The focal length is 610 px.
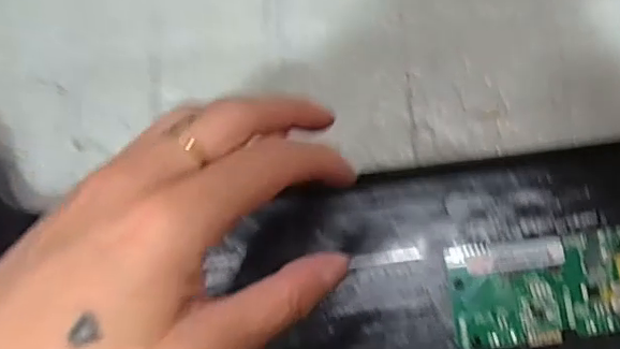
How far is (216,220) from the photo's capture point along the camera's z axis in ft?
0.631

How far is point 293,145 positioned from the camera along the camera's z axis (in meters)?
0.215

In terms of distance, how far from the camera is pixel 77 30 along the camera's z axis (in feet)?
1.232

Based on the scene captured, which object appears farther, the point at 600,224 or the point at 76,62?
the point at 76,62

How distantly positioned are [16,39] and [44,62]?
2.6 centimetres

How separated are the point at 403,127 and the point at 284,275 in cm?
14.3

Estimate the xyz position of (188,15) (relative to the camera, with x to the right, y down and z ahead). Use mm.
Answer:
(-65, -91, 369)

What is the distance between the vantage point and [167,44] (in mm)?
366

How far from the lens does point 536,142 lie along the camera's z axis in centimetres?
30.7

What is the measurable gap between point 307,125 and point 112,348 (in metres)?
0.107

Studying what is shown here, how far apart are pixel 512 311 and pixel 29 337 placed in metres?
0.198

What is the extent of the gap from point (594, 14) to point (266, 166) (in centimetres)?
22.6

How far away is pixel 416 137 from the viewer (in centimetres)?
32.3

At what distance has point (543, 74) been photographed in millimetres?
317

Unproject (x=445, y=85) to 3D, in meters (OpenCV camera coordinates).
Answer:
(0.077, -0.049, 0.328)

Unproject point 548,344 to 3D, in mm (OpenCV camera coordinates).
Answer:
(115, 82, 273)

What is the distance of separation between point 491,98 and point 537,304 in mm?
114

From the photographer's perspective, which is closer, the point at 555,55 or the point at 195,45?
the point at 555,55

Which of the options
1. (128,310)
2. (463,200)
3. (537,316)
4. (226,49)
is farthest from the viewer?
(226,49)

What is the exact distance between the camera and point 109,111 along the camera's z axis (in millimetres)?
360

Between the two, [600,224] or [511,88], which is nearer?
[600,224]

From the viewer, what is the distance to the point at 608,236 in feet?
0.909

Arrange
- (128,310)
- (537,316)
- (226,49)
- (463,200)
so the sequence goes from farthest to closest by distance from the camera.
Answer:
(226,49) > (463,200) > (537,316) > (128,310)
